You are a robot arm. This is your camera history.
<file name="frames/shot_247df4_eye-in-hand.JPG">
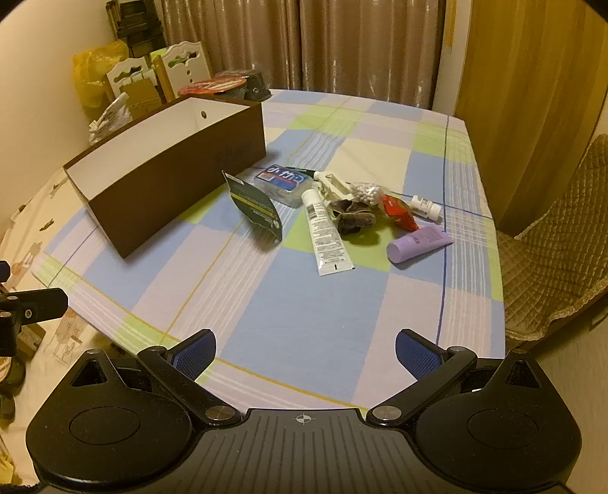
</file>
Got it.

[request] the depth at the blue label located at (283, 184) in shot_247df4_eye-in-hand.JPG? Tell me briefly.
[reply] Depth: 41.3 centimetres.
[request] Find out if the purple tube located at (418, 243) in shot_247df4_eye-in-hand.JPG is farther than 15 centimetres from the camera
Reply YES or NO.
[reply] YES.
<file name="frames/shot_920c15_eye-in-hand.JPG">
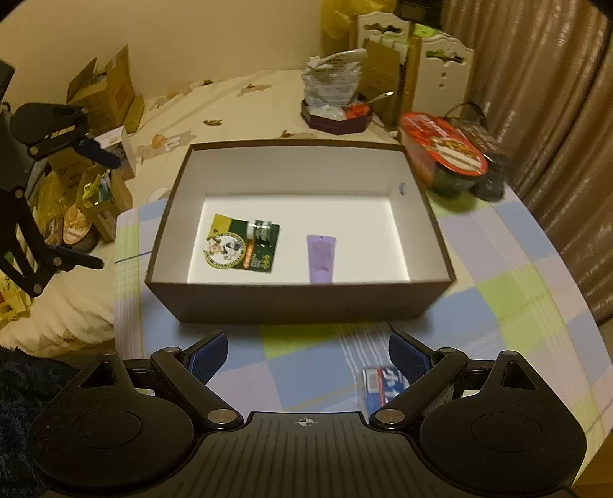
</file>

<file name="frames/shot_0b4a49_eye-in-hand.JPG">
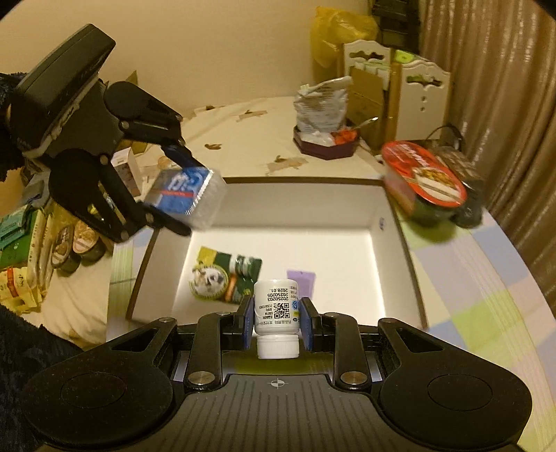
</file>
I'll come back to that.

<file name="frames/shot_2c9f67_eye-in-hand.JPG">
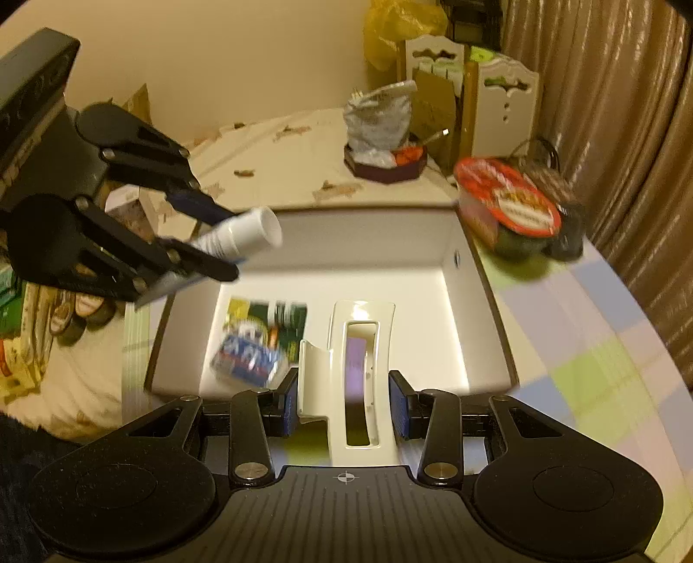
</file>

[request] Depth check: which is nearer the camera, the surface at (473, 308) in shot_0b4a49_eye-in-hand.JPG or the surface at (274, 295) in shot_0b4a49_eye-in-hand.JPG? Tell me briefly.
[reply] Going with the surface at (274, 295) in shot_0b4a49_eye-in-hand.JPG.
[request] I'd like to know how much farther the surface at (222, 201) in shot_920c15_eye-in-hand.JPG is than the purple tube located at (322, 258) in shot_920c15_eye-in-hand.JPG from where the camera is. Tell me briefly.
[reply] By about 6.7 centimetres.
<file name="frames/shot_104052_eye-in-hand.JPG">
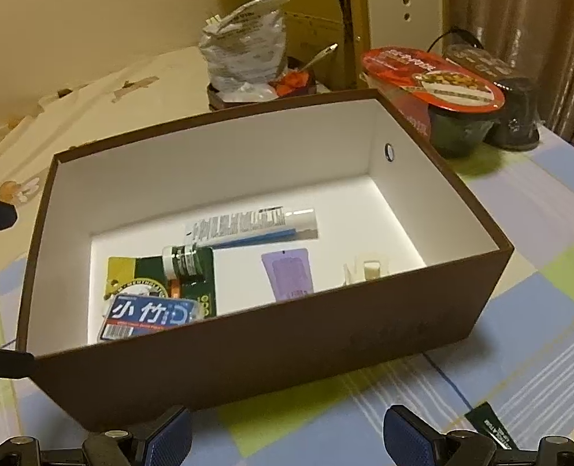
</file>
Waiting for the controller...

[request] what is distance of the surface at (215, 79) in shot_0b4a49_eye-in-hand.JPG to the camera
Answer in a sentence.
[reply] The depth is 136.5 centimetres.
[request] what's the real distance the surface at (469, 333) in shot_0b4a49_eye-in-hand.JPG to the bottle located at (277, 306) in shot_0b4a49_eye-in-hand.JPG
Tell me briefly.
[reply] roughly 37.8 centimetres
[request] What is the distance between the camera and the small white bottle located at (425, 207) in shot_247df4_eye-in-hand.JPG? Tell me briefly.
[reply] Around 38.5 centimetres.
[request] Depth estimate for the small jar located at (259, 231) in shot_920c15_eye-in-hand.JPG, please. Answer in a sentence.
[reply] That's 41.6 centimetres.
